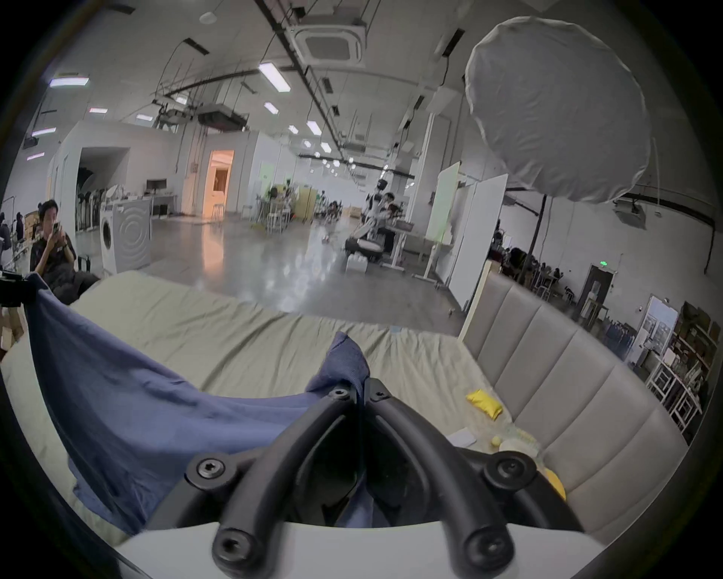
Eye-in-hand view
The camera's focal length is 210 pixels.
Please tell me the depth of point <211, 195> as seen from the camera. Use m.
5.314 metres
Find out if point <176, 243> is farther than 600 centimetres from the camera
no
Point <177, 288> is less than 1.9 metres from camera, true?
yes
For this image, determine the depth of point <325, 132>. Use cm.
580.8 centimetres
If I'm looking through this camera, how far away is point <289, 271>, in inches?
109.6 inches
